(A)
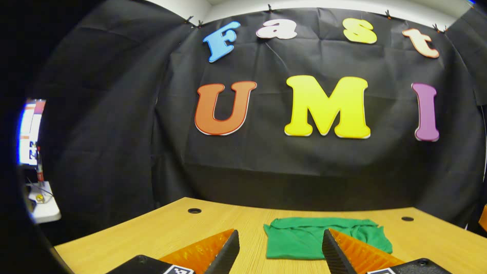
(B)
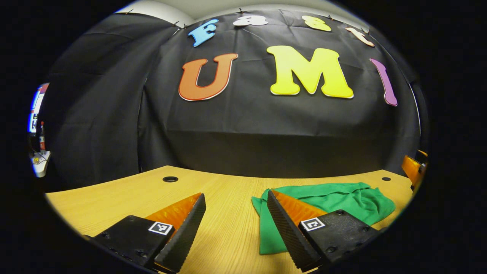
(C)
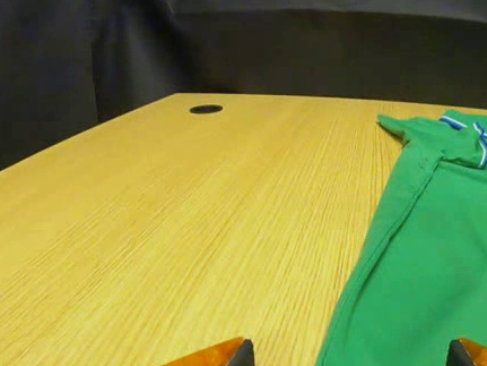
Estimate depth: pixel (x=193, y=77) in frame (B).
45.8 centimeters

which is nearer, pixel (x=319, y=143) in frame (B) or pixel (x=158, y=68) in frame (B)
Pixel (x=319, y=143) in frame (B)

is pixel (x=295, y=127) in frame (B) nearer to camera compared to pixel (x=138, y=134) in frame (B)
Yes

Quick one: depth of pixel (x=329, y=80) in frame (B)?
32.4 centimeters

